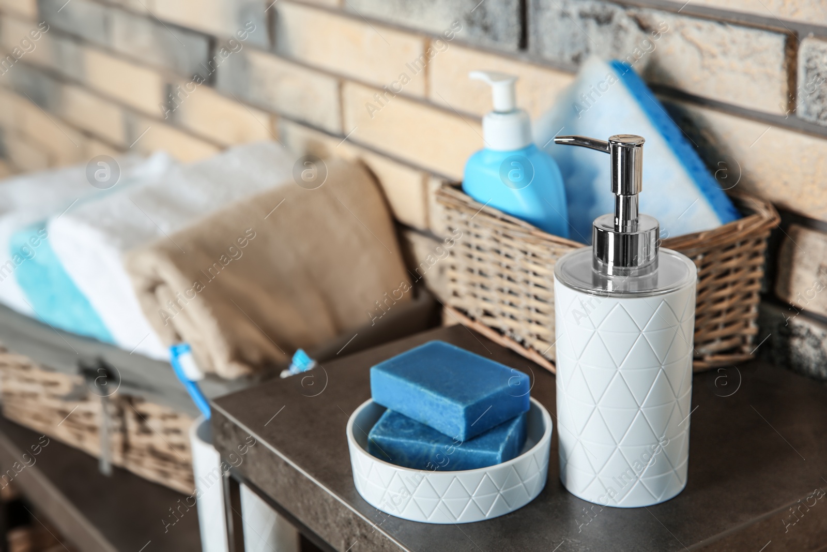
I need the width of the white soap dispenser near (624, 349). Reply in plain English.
The physical width of the white soap dispenser near (624, 349) comes out to 2.7 inches.

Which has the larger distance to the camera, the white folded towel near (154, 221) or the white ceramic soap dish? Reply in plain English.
Measured from the camera, the farther of the white folded towel near (154, 221) and the white ceramic soap dish is the white folded towel.

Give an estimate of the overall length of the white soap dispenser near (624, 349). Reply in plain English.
Along its longest axis, the white soap dispenser near (624, 349) measures 7.6 inches.

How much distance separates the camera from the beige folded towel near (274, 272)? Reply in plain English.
The distance from the camera to the beige folded towel near (274, 272) is 39.0 inches.

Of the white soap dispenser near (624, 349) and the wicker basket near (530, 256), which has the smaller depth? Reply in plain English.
Of the white soap dispenser near (624, 349) and the wicker basket near (530, 256), the lower depth value goes to the white soap dispenser.

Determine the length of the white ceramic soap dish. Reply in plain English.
From one end to the other, the white ceramic soap dish is roughly 4.1 inches.

